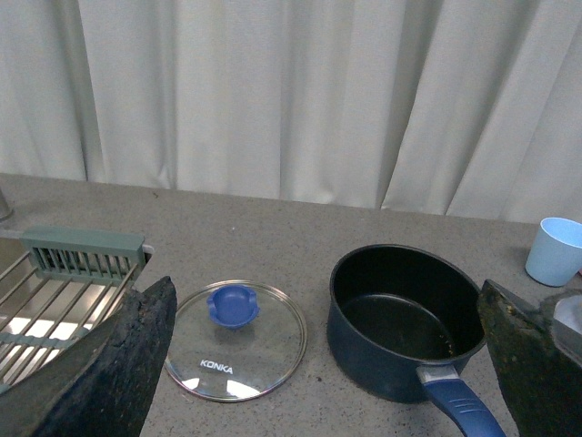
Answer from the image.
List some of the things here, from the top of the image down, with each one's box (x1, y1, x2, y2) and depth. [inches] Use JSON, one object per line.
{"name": "light blue cup", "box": [526, 218, 582, 287], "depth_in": 20.4}
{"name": "dish drying rack", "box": [0, 227, 146, 392], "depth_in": 23.1}
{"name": "black cooking pot", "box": [327, 245, 505, 437], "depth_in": 18.0}
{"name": "glass pot lid", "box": [166, 280, 306, 402], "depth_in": 16.9}

